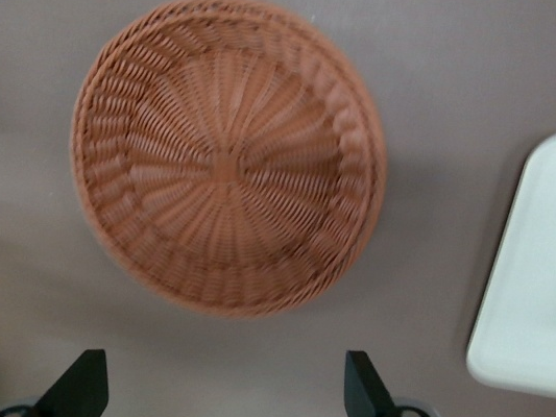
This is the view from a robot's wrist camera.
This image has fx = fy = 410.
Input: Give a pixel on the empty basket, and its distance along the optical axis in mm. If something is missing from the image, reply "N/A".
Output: (x=225, y=169), 416 mm
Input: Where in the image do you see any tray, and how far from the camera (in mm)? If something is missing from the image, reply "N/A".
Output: (x=539, y=314), 417 mm
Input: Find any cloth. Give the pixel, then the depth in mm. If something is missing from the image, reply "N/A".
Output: N/A
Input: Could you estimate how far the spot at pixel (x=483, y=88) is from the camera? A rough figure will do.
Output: The camera is 366 mm from the spot at pixel (x=483, y=88).
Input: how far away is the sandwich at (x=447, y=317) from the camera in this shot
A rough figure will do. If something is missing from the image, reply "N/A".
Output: N/A
